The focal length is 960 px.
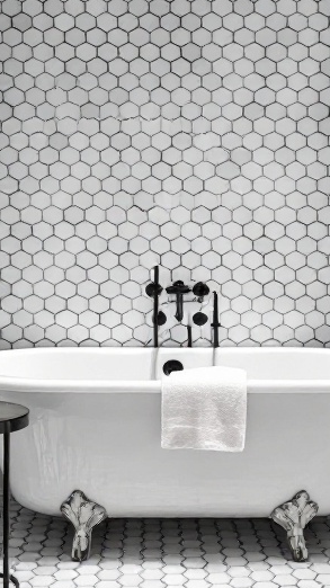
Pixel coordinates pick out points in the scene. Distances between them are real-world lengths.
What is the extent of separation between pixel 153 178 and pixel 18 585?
1.72 meters

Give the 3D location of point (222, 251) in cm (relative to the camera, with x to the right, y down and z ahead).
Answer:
(24, -18, 406)

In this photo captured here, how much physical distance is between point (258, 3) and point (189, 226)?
991mm

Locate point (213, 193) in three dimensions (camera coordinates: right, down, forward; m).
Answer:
(0.21, -0.43, 4.04)

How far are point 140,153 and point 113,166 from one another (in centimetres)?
13

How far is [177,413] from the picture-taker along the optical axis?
3203 mm

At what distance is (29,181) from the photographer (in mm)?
4031

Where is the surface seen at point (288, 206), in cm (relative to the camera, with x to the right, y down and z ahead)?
(53, -37, 405)

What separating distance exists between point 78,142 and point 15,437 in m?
1.31

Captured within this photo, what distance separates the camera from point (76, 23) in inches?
155

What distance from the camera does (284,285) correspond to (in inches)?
161

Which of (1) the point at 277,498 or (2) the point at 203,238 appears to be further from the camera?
(2) the point at 203,238

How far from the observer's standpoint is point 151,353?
3953 mm

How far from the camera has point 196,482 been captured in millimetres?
3356

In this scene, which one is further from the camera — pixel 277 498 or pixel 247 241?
pixel 247 241

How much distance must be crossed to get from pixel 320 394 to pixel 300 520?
45 centimetres

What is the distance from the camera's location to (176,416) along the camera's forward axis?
10.5ft

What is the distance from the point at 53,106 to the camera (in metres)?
3.99

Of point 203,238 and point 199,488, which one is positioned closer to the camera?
point 199,488

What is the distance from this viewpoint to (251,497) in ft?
11.1

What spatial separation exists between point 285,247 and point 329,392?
986mm
